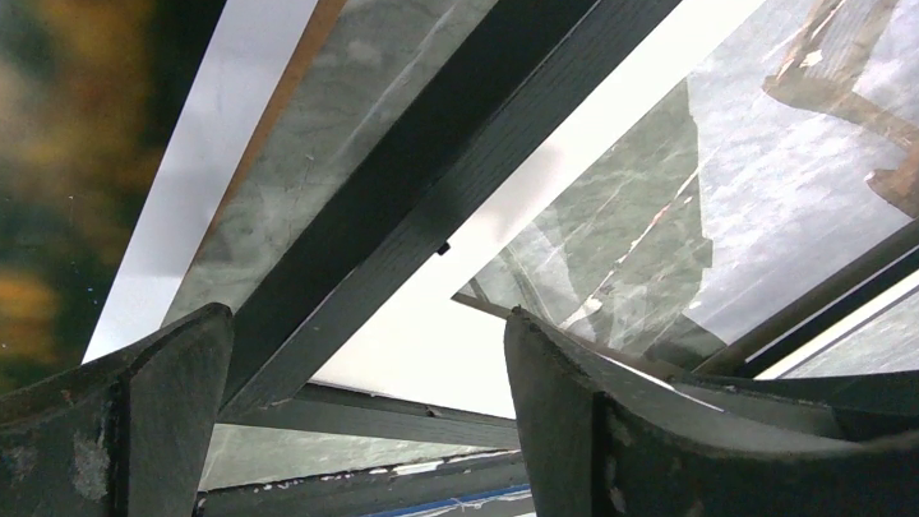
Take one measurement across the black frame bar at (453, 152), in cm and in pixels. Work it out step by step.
Actual size ~ 3.0 cm
Edge pixels: (409, 109), (492, 190)
Apparent size = sqrt((492 - 409)**2 + (190 - 109)**2) = 116 px
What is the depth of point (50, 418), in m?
0.073
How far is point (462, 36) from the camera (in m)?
0.134
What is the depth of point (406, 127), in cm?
14.2
